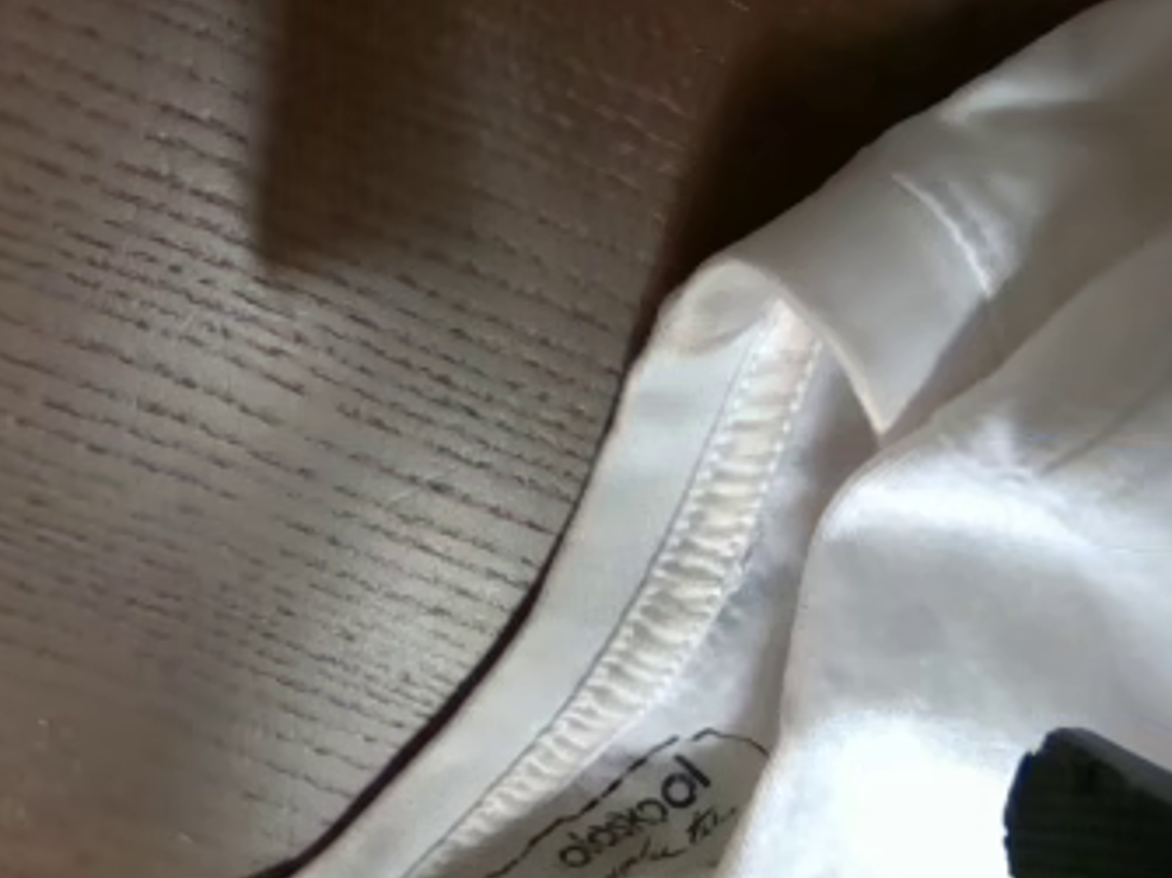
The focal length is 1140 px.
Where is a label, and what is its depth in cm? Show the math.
Position in the image: (648, 827)
Edges: (610, 785), (661, 873)
Apparent span = √((661 - 610)² + (873 - 785)²) = 102 px
Physical span ≈ 1.5 cm
Depth = focal length · physical span / apparent span = 1140 · 1.5 / 102 = 16.8 cm
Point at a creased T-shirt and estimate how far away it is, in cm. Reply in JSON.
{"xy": [1096, 449], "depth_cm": 11.1}
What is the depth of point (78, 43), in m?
0.129
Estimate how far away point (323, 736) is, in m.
0.174
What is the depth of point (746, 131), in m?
0.128
